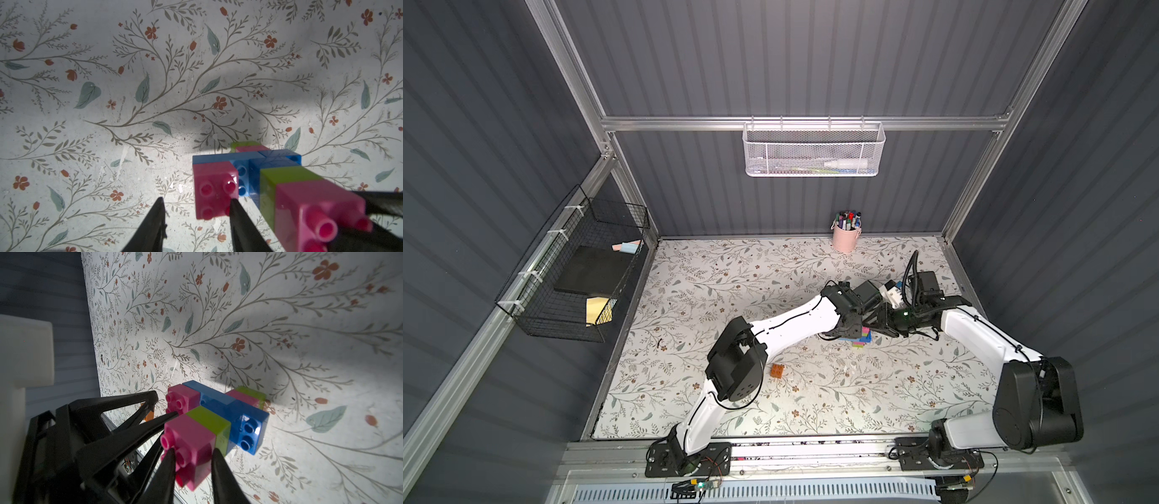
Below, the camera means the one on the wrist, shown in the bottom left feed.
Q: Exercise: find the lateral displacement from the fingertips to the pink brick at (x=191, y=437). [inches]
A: left by 0.1 inches
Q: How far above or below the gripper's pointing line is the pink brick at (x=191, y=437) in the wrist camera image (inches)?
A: up by 0.6 inches
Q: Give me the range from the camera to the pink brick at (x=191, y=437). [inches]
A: around 3.5 inches
